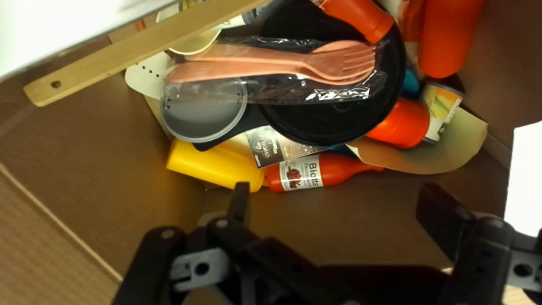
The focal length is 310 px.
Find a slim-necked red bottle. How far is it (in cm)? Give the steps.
Location: (322, 170)
Edges: (320, 154), (327, 186)
Apparent size = sqrt((327 - 320)^2 + (186 - 154)^2) = 33 px
Real size ≈ 3.3 cm
Depth = focal length * real size / apparent size = 310 * 3.3 / 33 = 31.0 cm
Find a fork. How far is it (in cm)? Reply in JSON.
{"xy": [337, 65], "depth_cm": 23.4}
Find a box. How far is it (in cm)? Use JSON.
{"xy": [91, 191], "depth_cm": 19.3}
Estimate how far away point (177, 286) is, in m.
0.11
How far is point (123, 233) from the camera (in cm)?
21.2
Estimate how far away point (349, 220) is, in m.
0.28
